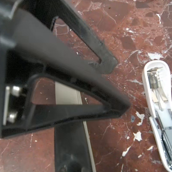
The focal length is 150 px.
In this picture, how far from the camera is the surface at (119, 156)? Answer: 16.3 centimeters
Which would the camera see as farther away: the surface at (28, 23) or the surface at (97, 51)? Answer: the surface at (97, 51)
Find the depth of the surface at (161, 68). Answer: 17.6 centimeters
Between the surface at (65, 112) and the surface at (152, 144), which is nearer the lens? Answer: the surface at (65, 112)
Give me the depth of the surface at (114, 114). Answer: 9.7 centimeters
